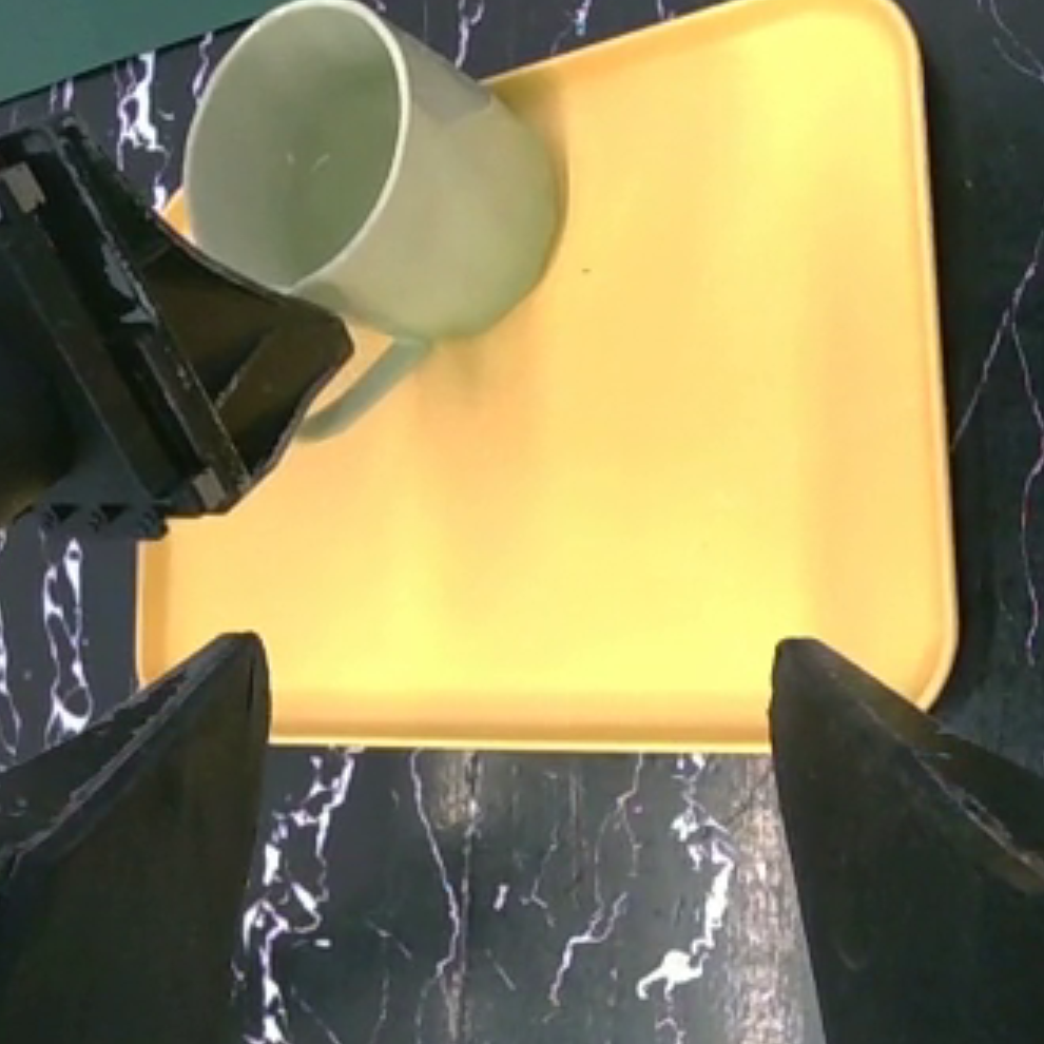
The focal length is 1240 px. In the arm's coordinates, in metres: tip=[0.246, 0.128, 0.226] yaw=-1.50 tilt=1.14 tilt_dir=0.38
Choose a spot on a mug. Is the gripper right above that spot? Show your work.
Mug: pixel (298, 188)
Spot straight below the gripper: (974, 694)
Gap right in the picture ≈ -0.176 m
Gap up in the picture ≈ 0.159 m
Picture right, in the arm's axes = (cos(yaw), sin(yaw)) = (cos(-1.50), sin(-1.50)) = (0.071, -0.997)
Picture up, in the arm's axes = (-sin(yaw), cos(yaw)) = (0.997, 0.071)
Move = gap right * picture right + gap up * picture up = -0.176 * (0.071, -0.997) + 0.159 * (0.997, 0.071) = (0.146, 0.187) m
Goal = tip + move = (0.246, 0.128) + (0.146, 0.187) = (0.392, 0.315) m
Distance to move = sqrt(0.146^2 + 0.187^2) = 0.237 m
Lined up (within 0.02 m)? 0.237 >= 0.02, so no
